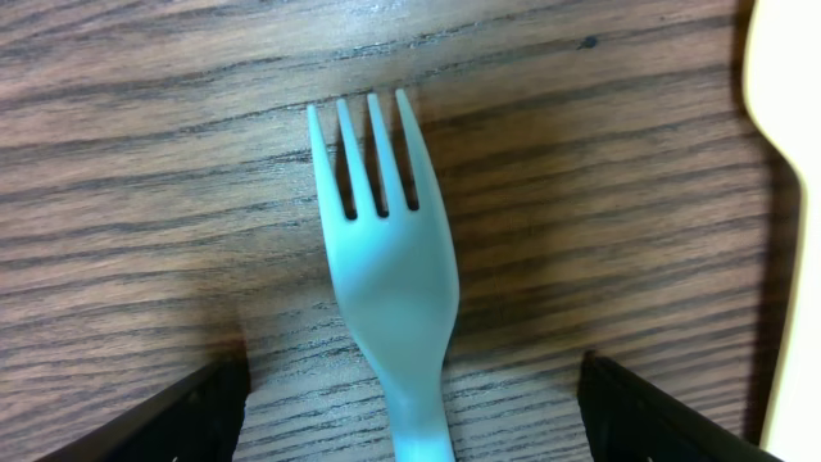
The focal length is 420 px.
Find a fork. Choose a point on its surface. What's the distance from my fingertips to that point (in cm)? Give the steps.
Where the fingertips would meet: pixel (406, 382), depth ≈ 9.5 cm
Fork: pixel (391, 257), depth ≈ 8.1 cm
Ahead = object depth - fingertip depth = 8.1 - 9.5 = -1.4 cm
Right of the fingertips ≈ -0.3 cm
Down from the fingertips ≈ -2.9 cm
Distance = sqrt(ahead^2 + right^2 + down^2) = sqrt((-1.4)^2 + (-0.3)^2 + (-2.9)^2) = 3.2 cm
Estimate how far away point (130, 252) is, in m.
0.09
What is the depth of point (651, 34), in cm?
7.6
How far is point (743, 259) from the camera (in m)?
0.09
